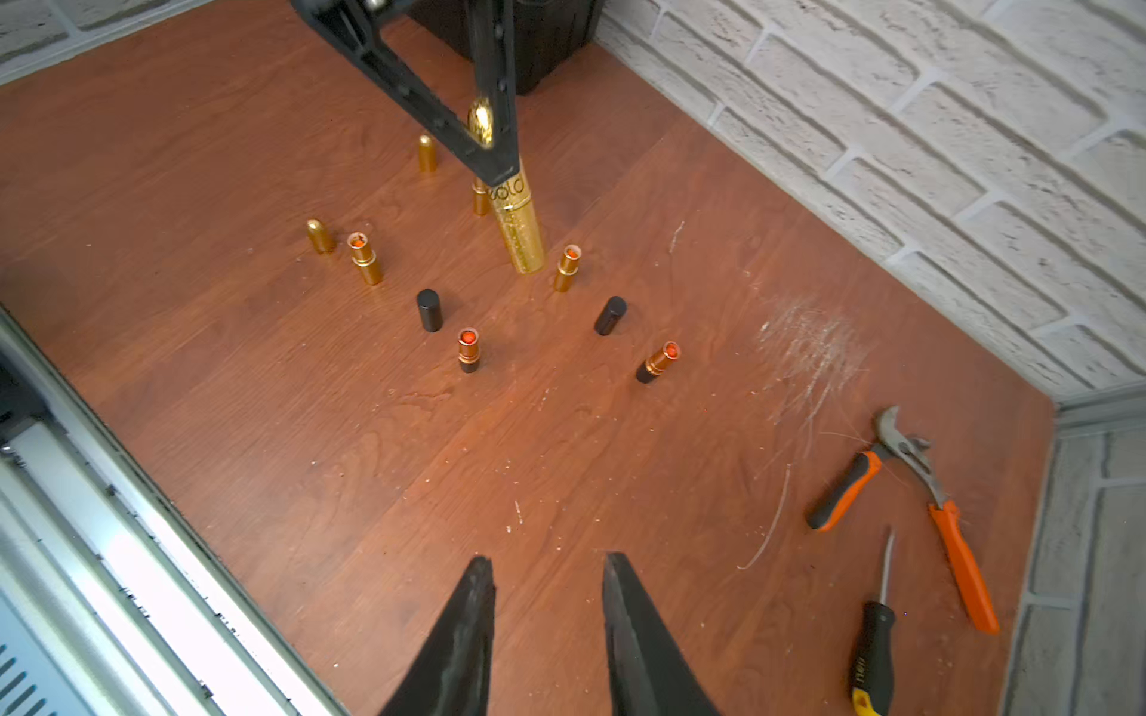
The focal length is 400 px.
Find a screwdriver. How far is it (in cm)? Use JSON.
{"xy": [875, 645], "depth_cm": 35.1}
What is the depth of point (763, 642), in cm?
35.5
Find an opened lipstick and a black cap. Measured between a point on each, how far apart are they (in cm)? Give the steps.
Opened lipstick: pixel (467, 350), depth ≈ 35.4 cm
Black cap: pixel (428, 311), depth ≈ 36.2 cm
Offset in the image plane ≈ 4.9 cm
Depth offset = 36.2 - 35.4 = 0.8 cm
Distance = √(offset in the image plane² + depth offset²) = √(4.9² + 0.8²) = 5.0 cm
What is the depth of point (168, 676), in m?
0.275
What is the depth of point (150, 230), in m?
0.381
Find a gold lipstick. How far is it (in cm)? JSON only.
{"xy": [517, 228], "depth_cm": 18.5}
